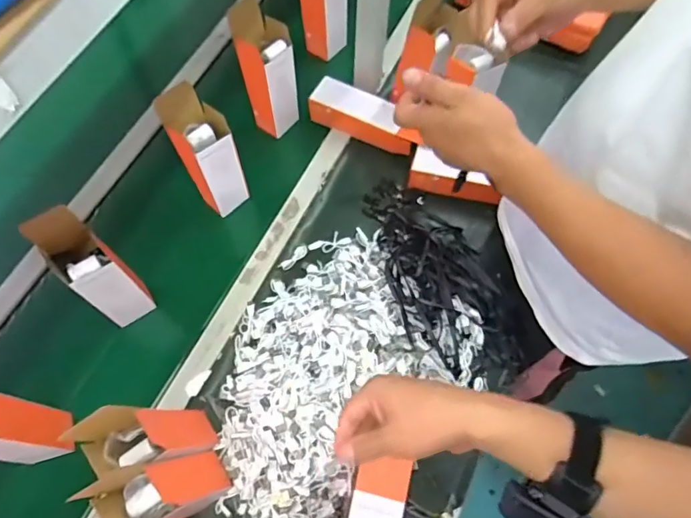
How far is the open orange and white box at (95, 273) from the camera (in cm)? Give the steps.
Endpoints: (36, 216), (139, 319)
Actual span ≈ 20.6 cm
Span in pixels = √((139 − 36)² + (319 − 216)²) = 146 px
Focal length ≈ 490 px
Depth = focal length × actual span ÷ span in pixels = 490 × 20.6 ÷ 146 = 69.1 cm
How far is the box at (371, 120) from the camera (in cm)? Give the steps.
Endpoints: (309, 96), (421, 141)
Actual span ≈ 22.3 cm
Span in pixels = √((421 − 309)² + (141 − 96)²) = 121 px
Depth = focal length × actual span ÷ span in pixels = 490 × 22.3 ÷ 121 = 90.3 cm
